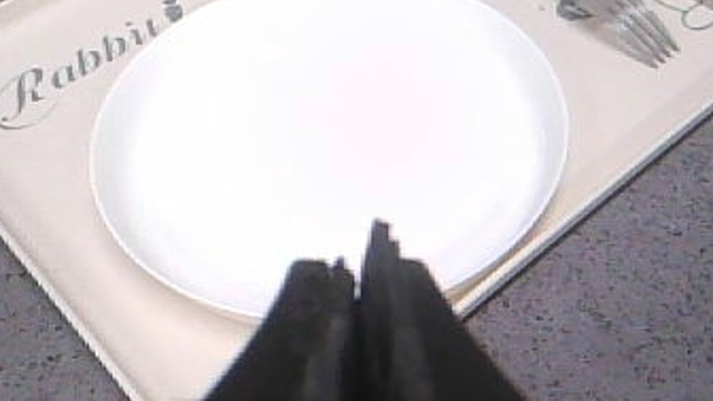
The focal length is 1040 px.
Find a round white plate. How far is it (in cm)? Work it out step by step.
Pixel: (310, 109)
Edges: (93, 175), (562, 102)
Size in the image = sqrt((562 - 93)^2 + (175 - 102)^2) = 475 px
Physical size: about 18.0 cm
Depth = focal length * physical size / size in the image = 1040 * 18.0 / 475 = 39.4 cm
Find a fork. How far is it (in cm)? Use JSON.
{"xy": [603, 3], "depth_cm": 46.8}
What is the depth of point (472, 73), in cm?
43.2
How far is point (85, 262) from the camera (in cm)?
38.3
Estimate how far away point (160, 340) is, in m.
0.357
